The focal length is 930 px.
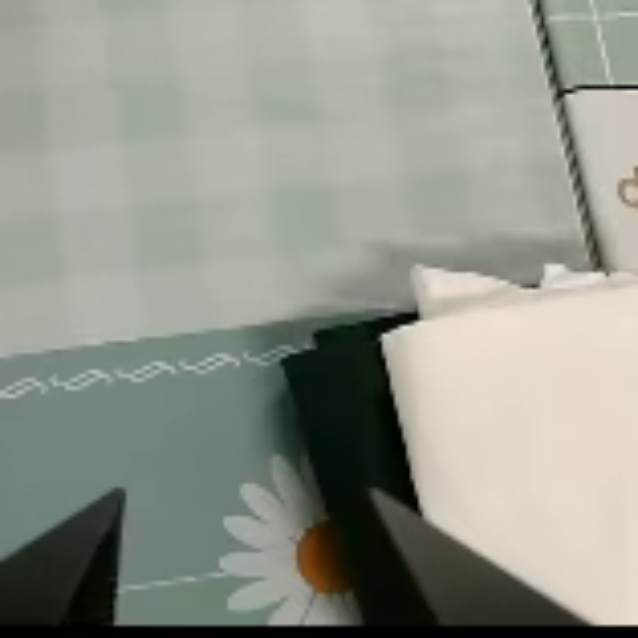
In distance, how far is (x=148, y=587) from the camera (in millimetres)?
486

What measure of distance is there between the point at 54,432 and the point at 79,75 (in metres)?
0.217

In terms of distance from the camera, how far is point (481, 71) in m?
0.598

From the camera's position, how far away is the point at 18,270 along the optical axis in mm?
521

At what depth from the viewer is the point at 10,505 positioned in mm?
486

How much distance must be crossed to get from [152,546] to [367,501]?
1.085 ft

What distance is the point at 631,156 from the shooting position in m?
0.598

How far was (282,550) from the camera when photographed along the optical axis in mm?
501

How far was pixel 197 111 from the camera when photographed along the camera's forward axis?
0.560m

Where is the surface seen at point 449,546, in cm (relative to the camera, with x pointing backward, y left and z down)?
(-16.3, -2.2, 3.9)

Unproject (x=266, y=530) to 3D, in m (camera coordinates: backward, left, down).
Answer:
(-0.503, 0.029, 0.115)

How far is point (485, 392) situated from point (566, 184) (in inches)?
7.13

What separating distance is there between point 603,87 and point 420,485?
29.9 centimetres

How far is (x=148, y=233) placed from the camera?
1.767 ft

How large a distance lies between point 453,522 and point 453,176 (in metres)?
0.222

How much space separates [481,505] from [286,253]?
0.185 m

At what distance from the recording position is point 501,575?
15.2 centimetres

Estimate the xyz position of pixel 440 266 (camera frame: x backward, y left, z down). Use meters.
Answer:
(-0.561, -0.072, -0.031)
